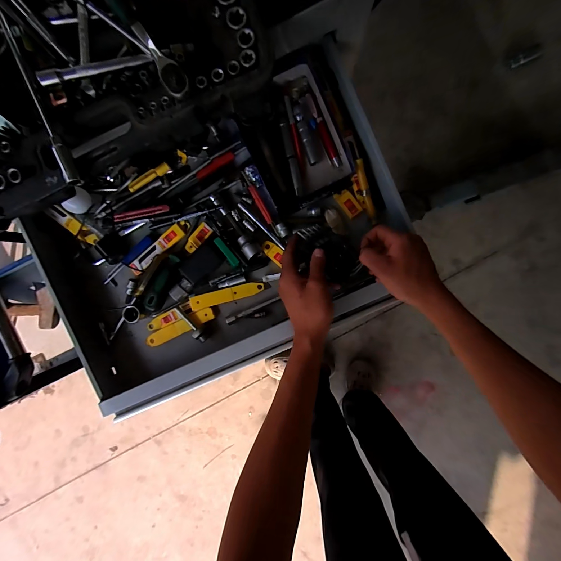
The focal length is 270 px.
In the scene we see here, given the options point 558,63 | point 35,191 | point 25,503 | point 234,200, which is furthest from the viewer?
point 25,503

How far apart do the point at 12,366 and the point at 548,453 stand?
0.73 m

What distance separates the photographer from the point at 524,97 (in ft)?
3.27

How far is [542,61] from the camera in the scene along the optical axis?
0.99 meters

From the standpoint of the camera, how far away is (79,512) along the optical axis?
46.36 inches

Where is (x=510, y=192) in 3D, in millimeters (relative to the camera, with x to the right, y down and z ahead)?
(837, -321, 986)

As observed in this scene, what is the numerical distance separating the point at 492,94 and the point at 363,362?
1.16 meters

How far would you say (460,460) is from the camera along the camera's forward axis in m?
1.14

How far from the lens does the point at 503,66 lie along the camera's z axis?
1023 mm

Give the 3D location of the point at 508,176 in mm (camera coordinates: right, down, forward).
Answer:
(804, -368, 957)

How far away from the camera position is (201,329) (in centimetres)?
46.6

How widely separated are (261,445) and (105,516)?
138.5 centimetres

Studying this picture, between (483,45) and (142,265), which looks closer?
(142,265)

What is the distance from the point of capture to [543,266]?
3.687ft

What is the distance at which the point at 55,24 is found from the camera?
0.30 m

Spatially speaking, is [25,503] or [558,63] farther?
[25,503]

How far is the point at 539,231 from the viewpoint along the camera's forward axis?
109.4 centimetres

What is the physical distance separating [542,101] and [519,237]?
1.567ft

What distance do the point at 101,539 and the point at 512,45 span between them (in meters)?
2.57

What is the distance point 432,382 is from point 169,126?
1308 millimetres

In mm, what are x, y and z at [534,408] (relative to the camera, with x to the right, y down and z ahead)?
(239, 120, 255)

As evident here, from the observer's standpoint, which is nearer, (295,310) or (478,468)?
(295,310)

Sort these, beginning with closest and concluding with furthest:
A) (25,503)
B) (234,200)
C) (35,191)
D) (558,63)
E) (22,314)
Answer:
(35,191)
(234,200)
(22,314)
(558,63)
(25,503)
